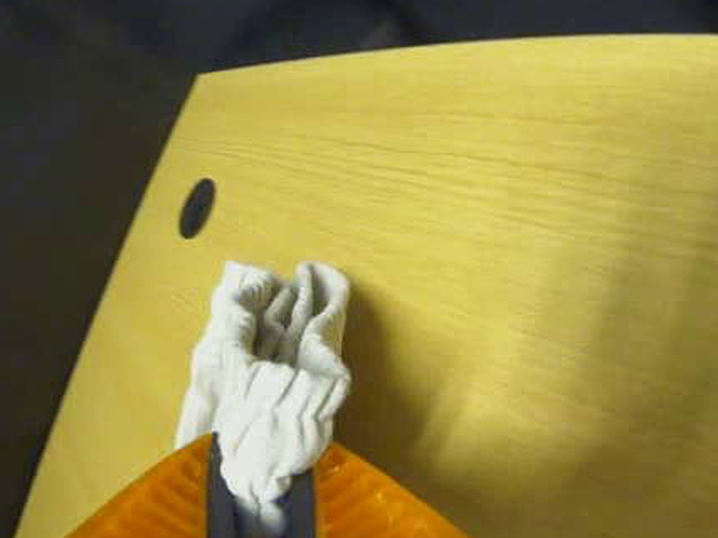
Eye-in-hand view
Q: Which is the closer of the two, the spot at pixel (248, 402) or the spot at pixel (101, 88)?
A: spot at pixel (248, 402)
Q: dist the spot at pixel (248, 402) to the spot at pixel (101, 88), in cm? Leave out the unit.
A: 50.3
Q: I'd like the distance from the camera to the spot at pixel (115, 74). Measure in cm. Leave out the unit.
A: 49.7
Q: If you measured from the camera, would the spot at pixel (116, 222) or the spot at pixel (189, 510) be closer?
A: spot at pixel (189, 510)
